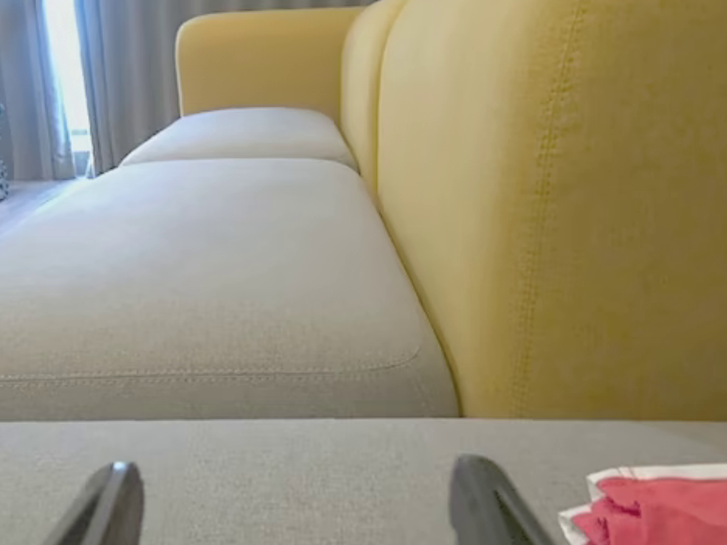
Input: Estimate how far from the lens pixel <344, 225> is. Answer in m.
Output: 1.041
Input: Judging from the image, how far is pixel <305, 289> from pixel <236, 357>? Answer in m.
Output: 0.145
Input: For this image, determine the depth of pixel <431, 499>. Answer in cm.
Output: 35.0
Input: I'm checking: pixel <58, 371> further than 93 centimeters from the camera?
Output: No
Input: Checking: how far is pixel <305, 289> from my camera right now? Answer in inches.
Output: 30.1
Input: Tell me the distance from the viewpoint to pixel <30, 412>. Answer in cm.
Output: 60.3
